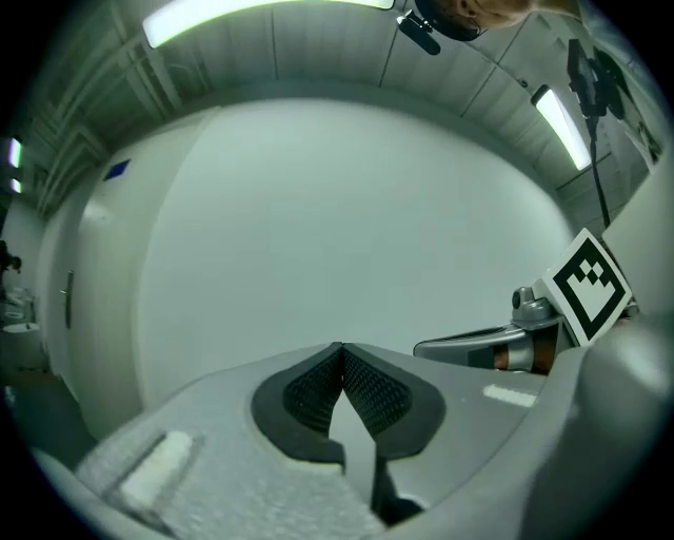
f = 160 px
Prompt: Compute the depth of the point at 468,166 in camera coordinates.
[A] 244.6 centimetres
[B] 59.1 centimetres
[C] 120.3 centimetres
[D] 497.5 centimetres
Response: B

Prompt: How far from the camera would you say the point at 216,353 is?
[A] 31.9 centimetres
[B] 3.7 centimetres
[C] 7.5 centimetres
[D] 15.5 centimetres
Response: A

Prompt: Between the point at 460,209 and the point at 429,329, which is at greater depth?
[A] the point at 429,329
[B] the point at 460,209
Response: B

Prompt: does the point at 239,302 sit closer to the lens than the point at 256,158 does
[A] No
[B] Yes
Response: B

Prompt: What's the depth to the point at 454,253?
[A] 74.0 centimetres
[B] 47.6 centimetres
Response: B

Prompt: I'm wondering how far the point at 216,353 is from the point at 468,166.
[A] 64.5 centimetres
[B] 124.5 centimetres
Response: B

